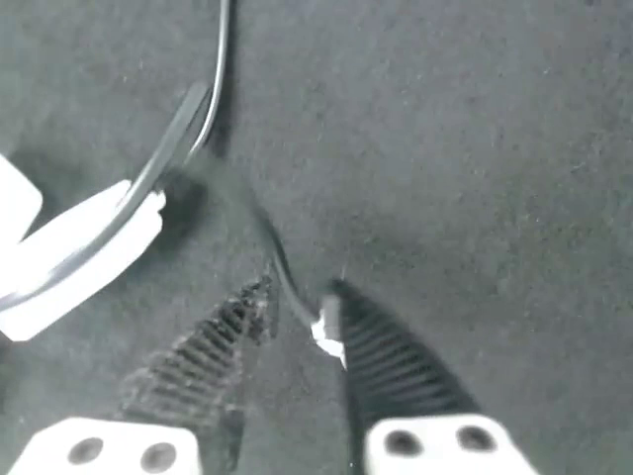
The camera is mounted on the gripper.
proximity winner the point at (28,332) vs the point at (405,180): the point at (28,332)
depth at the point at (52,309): 12.7 cm
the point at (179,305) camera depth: 15.7 cm
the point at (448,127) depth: 14.8 cm
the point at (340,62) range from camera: 14.0 cm
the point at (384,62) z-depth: 14.1 cm
